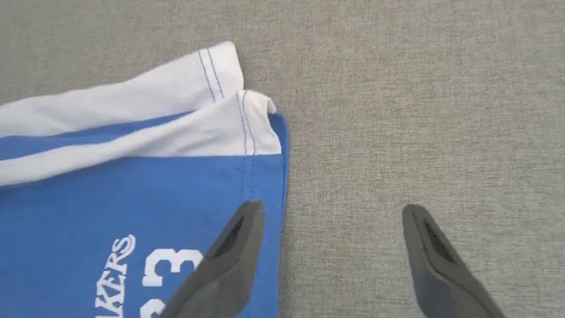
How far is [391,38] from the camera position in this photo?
0.609 feet

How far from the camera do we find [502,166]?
0.150m

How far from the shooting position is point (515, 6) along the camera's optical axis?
17.3cm

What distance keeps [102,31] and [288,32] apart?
13.1 cm

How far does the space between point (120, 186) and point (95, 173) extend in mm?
17

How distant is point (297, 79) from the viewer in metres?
0.193

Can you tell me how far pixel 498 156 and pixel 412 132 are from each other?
40 mm

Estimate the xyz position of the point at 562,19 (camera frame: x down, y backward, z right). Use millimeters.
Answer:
(-70, -164, 139)

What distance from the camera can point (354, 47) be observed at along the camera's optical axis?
0.623 ft

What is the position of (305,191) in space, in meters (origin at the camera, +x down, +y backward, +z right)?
(0.016, -0.172, 0.012)

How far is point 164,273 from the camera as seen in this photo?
0.169 metres

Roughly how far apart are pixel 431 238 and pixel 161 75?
16.2 cm

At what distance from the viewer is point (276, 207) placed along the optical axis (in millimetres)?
169

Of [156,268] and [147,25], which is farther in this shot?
[147,25]

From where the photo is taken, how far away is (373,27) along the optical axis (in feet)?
0.626

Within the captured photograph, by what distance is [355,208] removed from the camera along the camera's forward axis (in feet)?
0.535

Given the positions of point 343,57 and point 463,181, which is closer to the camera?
point 463,181

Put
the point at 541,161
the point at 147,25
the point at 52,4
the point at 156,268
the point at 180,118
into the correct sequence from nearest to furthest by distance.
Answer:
the point at 541,161 < the point at 156,268 < the point at 180,118 < the point at 147,25 < the point at 52,4

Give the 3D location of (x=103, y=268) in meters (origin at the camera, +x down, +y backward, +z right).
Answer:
(0.053, -0.176, -0.085)

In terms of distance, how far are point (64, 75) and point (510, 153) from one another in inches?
10.47

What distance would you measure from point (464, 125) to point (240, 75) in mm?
114

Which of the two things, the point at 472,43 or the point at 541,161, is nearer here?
the point at 541,161

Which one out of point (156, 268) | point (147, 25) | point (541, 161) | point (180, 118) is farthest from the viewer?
point (147, 25)
